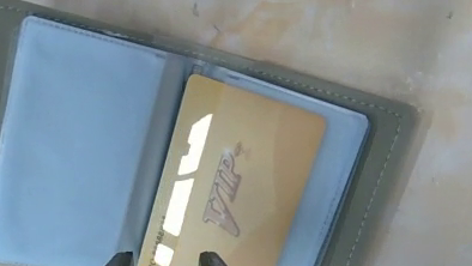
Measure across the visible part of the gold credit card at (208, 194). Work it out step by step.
Actual size: about 5.1 cm
Endpoints: (162, 179), (291, 221)
Size in the image = sqrt((291 - 162)^2 + (221 - 179)^2) = 136 px
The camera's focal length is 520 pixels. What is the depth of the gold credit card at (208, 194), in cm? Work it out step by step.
Depth = focal length * actual size / size in the image = 520 * 5.1 / 136 = 19.5 cm
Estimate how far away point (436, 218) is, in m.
0.166
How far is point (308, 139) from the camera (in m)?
0.174
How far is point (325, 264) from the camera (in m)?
0.186
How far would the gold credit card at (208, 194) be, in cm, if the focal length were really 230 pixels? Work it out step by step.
Depth = focal length * actual size / size in the image = 230 * 5.1 / 136 = 8.6 cm
